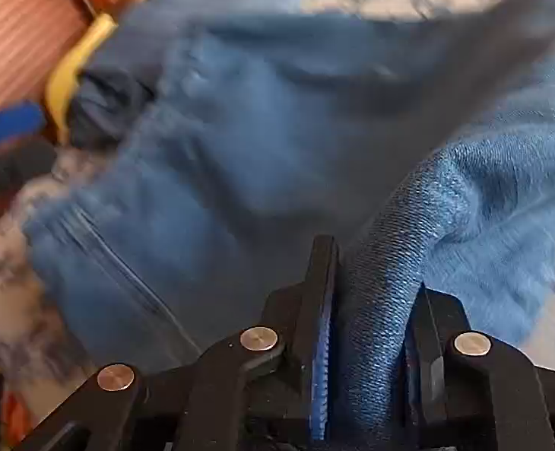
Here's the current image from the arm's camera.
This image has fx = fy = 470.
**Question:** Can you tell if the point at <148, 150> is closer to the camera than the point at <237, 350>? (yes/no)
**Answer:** No

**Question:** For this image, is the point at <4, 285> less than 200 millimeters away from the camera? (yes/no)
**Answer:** No

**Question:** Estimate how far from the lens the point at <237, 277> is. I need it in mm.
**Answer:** Approximately 203 millimeters

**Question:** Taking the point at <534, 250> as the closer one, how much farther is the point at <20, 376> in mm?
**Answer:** Approximately 148 millimeters

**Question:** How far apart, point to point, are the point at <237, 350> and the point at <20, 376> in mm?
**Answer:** Approximately 269 millimeters

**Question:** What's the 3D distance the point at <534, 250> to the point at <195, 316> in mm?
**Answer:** Approximately 137 millimeters

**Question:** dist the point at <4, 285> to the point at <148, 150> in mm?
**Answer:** Approximately 204 millimeters

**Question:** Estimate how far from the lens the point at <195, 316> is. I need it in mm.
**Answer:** Approximately 199 millimeters

